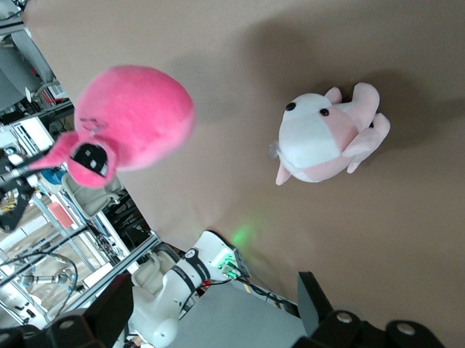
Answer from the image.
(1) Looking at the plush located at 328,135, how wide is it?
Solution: 102 mm.
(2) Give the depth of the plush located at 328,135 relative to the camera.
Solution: 337 mm.
